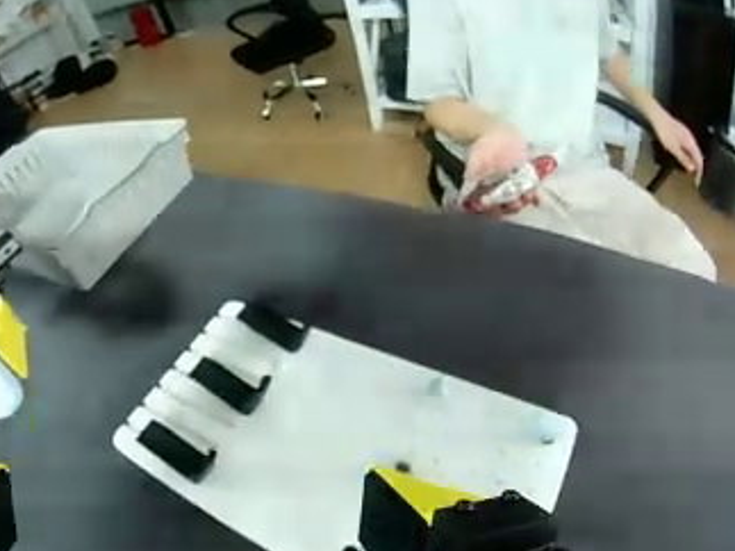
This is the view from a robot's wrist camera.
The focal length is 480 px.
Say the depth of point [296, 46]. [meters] about 2.110 m
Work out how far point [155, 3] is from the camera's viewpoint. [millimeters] about 3724 mm
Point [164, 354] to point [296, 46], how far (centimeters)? about 208.6 cm
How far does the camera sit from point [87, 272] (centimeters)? about 44.0 cm
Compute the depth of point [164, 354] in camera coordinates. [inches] about 14.8 in
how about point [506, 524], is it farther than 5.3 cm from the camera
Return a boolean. true
